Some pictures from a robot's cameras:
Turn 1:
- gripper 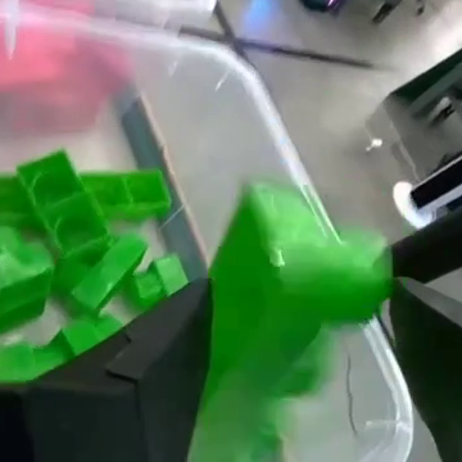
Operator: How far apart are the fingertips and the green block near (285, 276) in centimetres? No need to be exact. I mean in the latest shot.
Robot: 2 cm
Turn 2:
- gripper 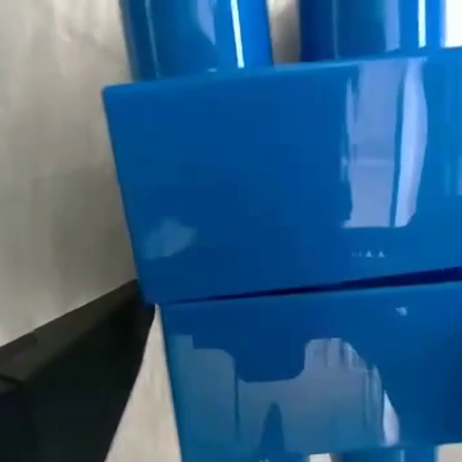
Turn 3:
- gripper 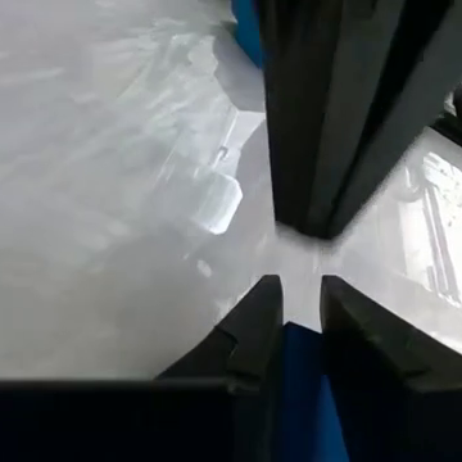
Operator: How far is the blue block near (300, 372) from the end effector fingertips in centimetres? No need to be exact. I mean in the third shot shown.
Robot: 2 cm
